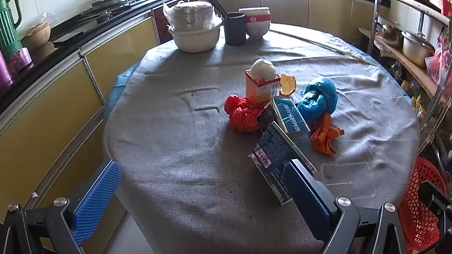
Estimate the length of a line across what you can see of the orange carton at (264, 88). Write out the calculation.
Actual size ≈ 6.0 cm
Edges: (245, 85), (278, 91)
Apparent size = √((278 − 245)² + (91 − 85)²) = 34 px
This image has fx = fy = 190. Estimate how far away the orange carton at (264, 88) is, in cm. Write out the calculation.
Depth = focal length × actual size / apparent size = 190 × 6.0 / 34 = 33.5 cm
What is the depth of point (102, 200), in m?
0.081
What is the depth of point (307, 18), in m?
1.348
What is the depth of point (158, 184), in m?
0.267
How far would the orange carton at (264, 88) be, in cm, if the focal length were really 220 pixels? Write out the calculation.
Depth = focal length × actual size / apparent size = 220 × 6.0 / 34 = 38.8 cm
